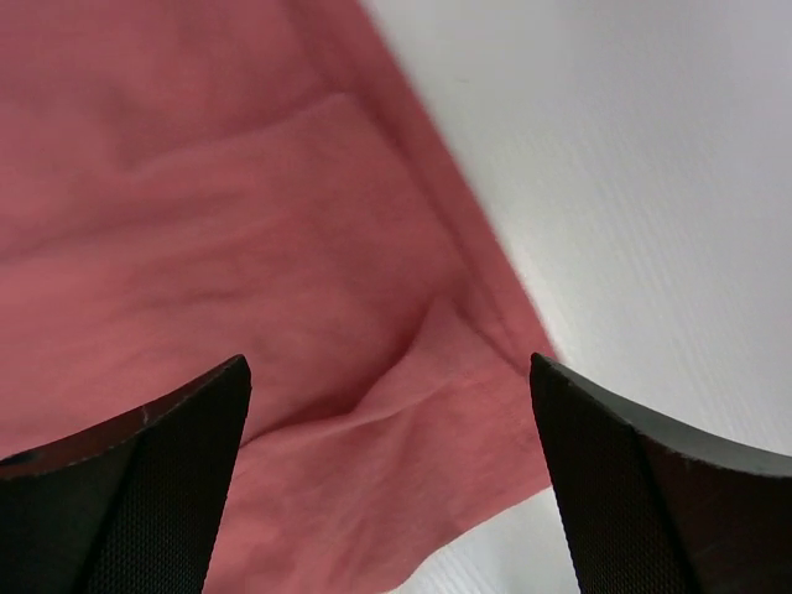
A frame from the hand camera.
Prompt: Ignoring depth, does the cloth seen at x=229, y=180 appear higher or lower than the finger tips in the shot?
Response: Higher

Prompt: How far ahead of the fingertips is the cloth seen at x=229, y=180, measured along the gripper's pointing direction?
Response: 9.1 centimeters

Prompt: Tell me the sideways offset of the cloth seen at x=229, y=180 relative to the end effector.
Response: Left by 6.7 centimeters

